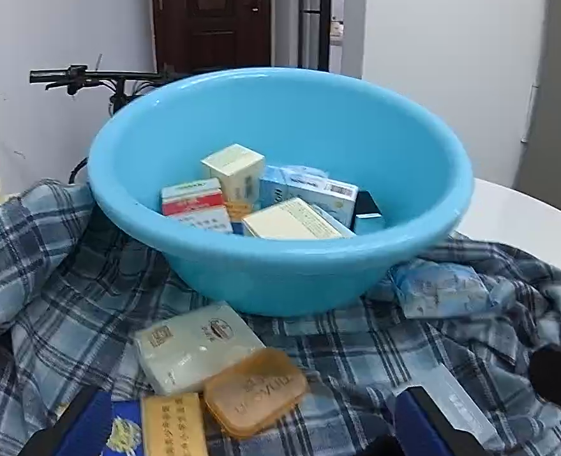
Input: Camera-wise, the spot at x=80, y=131 or the spot at x=470, y=264, which is closer?
Output: the spot at x=470, y=264
Input: distance from the spot at x=390, y=59 to the spot at x=470, y=264?
Output: around 1.40 m
Input: Distance from the spot at x=59, y=370 to the spot at x=432, y=80?
Output: around 1.73 m
Input: Could you figure out which of the spot at x=484, y=340 and the spot at x=237, y=16 is farther away?
Output: the spot at x=237, y=16
Input: Of the spot at x=432, y=80 and the spot at x=59, y=370, which is a longer way from the camera?
Output: the spot at x=432, y=80
Input: please estimate depth for the spot at x=390, y=59
Output: around 1.49 m
